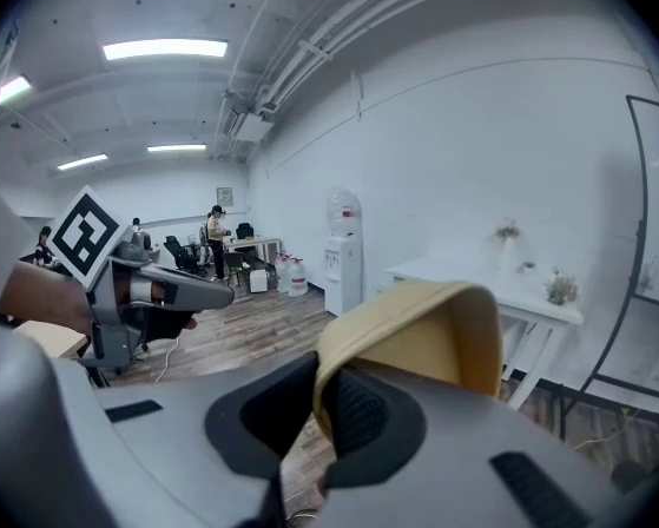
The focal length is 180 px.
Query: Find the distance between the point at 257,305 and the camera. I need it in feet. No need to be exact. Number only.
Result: 7
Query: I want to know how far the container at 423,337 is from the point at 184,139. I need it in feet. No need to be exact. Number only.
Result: 17
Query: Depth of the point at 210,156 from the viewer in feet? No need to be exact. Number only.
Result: 12
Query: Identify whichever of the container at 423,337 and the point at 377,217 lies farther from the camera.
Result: point at 377,217
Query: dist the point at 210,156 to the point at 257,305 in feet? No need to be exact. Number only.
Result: 14
